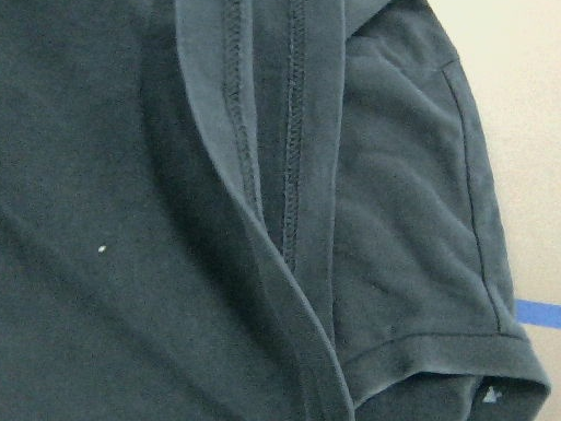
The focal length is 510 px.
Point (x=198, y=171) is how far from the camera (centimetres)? 18.1 cm
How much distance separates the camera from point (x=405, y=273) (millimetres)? 195 mm
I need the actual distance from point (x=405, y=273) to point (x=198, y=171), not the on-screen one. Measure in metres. 0.088 m
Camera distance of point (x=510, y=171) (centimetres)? 22.1 cm
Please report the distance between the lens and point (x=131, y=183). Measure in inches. 7.3 in
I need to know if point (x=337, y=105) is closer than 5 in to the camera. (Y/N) N
